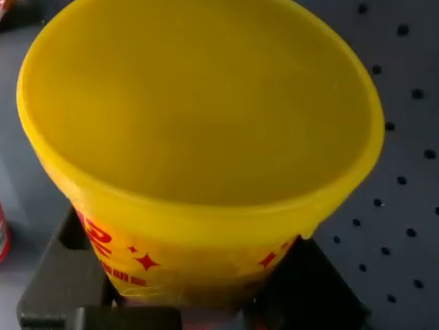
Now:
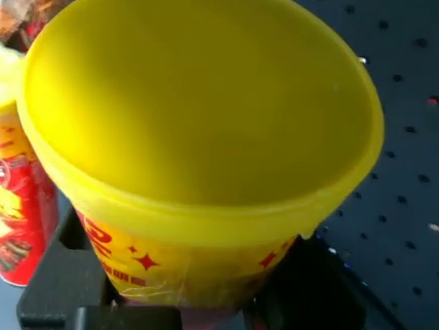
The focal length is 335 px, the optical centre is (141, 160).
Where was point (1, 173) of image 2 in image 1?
out of view
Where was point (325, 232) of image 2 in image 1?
hidden
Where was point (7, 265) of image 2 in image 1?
out of view
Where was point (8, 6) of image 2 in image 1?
out of view
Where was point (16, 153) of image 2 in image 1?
out of view
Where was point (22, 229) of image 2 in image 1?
out of view
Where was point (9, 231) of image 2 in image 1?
out of view
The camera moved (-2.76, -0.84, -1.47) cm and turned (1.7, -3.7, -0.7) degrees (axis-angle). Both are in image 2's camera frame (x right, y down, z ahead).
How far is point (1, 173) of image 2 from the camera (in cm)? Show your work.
Same point in image 1: out of view, so can't triangulate
Estimated depth ≈ 20.7 cm
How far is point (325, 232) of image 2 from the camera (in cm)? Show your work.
Same point in image 1: hidden, so can't triangulate
Estimated depth ≈ 31.4 cm
